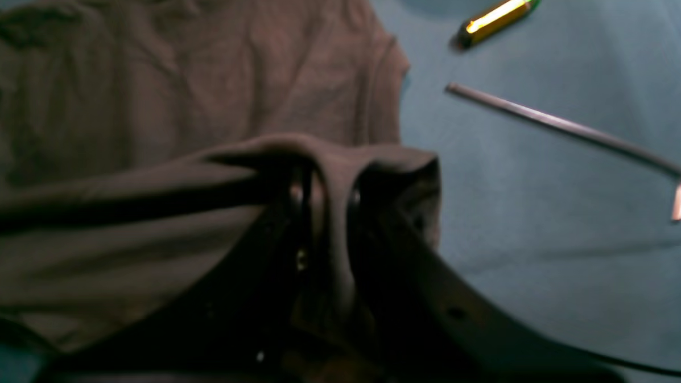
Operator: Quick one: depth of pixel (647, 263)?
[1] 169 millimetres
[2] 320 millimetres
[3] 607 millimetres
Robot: 1
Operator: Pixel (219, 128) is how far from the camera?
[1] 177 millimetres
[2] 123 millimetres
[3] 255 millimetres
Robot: 1
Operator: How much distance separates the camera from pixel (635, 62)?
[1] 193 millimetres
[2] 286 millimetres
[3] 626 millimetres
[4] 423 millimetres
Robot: 1
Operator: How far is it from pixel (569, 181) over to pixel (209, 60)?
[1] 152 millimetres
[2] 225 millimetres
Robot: 2
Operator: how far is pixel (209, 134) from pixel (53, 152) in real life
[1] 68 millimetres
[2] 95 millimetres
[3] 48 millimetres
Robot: 2
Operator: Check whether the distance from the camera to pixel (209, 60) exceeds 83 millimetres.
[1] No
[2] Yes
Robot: 2
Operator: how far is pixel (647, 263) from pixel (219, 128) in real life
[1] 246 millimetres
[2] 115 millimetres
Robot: 1
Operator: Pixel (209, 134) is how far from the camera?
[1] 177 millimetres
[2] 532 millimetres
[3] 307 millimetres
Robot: 1
